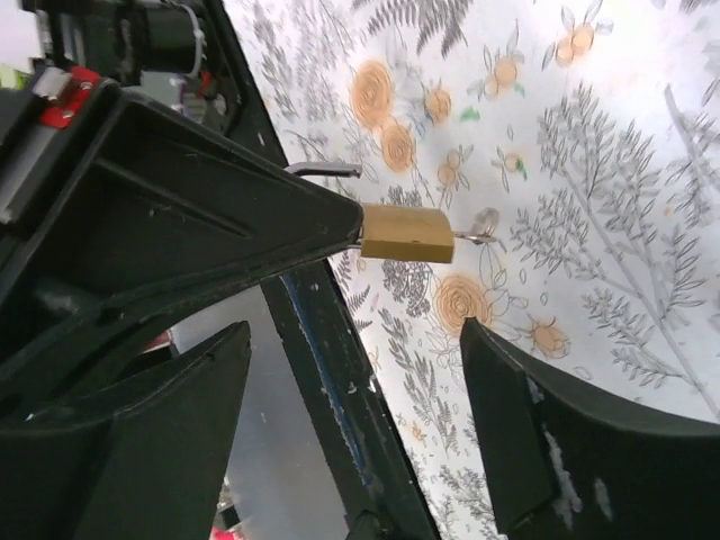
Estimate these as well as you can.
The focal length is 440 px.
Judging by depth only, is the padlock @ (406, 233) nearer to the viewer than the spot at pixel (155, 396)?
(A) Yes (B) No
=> (B)
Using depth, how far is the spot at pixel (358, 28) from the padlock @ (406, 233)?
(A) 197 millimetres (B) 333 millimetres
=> (A)
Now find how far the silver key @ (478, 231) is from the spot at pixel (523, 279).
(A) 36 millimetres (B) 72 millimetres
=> (A)
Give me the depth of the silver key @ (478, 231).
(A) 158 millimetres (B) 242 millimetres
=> (B)
